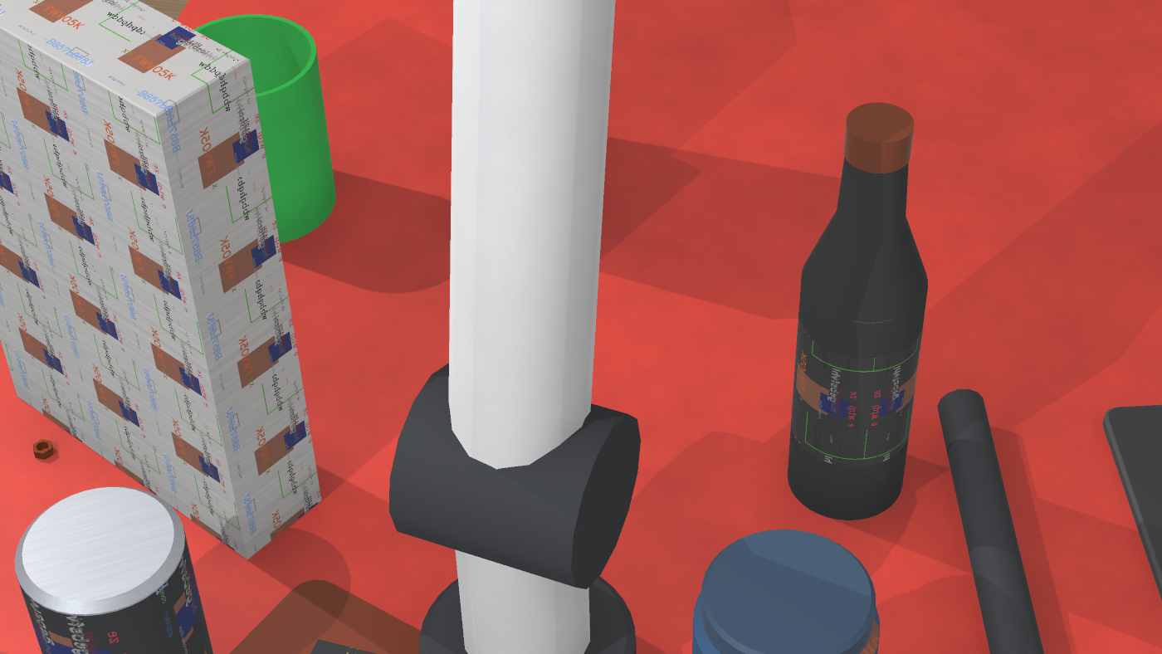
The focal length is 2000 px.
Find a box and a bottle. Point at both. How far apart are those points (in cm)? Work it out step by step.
Box: at (149, 262), depth ≈ 90.0 cm
Bottle: at (859, 330), depth ≈ 93.3 cm
Difference in the image plane ≈ 32.6 cm
Depth difference = 93.3 − 90.0 = 3.3 cm
Total distance = √(difference in the image plane² + depth difference²) = √(32.6² + 3.3²) = 32.8 cm
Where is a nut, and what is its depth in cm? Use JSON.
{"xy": [43, 446], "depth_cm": 107.1}
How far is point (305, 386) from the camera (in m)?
1.10
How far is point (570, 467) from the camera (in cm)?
81.2
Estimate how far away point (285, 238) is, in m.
1.19
